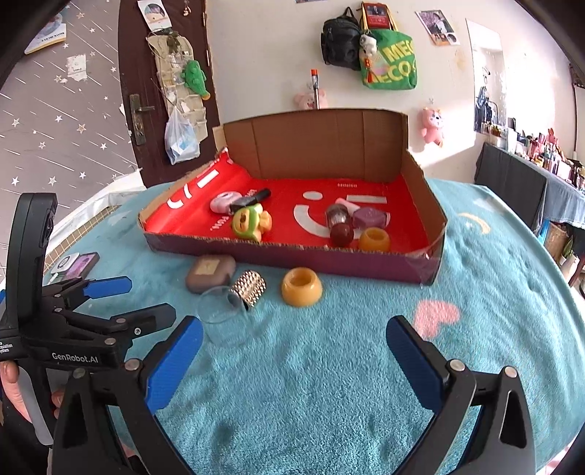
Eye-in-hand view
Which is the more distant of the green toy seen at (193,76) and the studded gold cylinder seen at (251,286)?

The green toy

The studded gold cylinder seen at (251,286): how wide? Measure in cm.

2.6 cm

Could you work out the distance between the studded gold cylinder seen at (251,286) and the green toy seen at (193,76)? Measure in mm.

1301 mm

